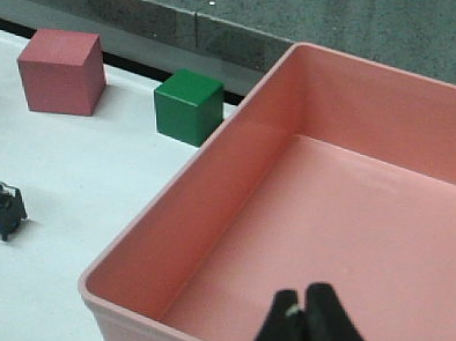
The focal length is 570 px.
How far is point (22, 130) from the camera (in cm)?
54.7
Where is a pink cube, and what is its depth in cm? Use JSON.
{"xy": [61, 61], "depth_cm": 53.5}
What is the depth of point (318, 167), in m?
0.55
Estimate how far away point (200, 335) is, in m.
0.40
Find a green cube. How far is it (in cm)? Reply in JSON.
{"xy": [190, 98], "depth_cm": 53.0}
